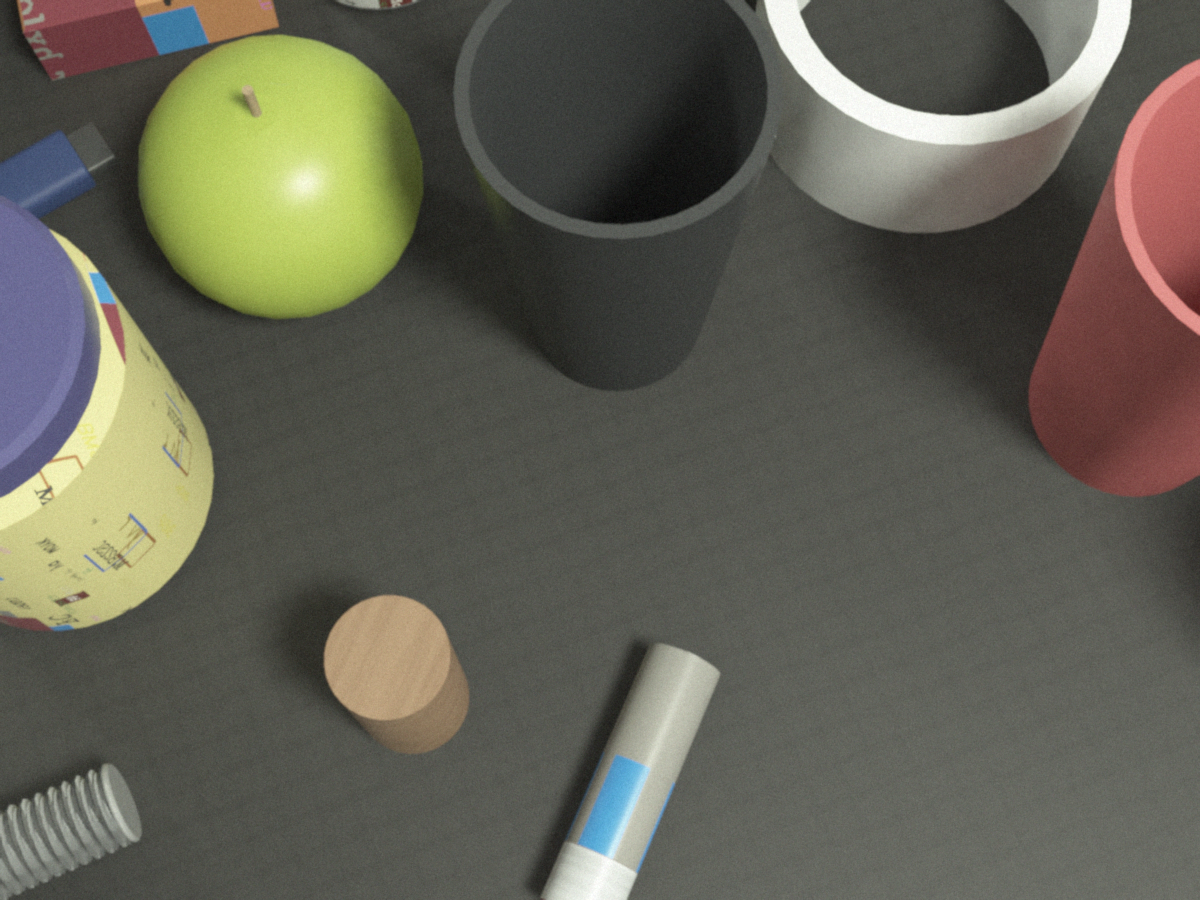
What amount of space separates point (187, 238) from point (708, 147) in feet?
0.407

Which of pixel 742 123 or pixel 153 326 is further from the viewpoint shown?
pixel 153 326

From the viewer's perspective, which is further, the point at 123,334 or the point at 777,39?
the point at 777,39

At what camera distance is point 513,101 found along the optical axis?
1.188 feet

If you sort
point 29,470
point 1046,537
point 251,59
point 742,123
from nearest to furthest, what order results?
point 29,470 < point 742,123 < point 251,59 < point 1046,537

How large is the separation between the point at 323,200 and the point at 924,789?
0.199 m

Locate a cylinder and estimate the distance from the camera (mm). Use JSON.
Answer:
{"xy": [397, 673], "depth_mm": 353}

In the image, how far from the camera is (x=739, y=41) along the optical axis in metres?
0.340

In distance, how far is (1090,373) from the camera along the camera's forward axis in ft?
1.196

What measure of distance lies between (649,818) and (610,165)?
6.21 inches

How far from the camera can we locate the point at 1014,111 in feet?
1.306

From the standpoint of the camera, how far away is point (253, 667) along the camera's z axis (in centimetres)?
40.5

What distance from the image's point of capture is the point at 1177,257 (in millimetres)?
399

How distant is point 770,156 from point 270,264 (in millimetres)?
143

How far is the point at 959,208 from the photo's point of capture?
429mm

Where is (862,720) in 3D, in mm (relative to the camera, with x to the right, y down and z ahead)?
(64, 66, 400)

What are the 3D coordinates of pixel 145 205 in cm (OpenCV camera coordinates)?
(-10.9, -5.9, 39.6)

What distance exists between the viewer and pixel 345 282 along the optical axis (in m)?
0.399
